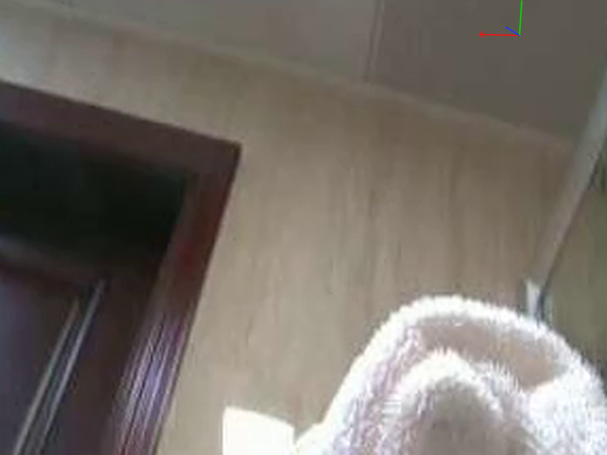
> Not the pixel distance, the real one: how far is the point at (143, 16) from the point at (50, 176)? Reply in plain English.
0.33 m
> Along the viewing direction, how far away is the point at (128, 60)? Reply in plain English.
Around 1.38 m.
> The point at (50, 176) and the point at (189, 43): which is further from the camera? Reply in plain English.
The point at (189, 43) is farther.
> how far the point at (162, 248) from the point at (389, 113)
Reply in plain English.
Somewhere around 0.49 m.
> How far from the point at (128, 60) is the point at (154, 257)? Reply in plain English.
roughly 0.33 m
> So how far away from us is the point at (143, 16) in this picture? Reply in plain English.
Close to 1.41 m.
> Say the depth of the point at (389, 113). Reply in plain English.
Estimated at 1.38 m.
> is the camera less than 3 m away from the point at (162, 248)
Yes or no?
Yes.
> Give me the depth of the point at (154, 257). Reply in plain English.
Its depth is about 1.24 m.
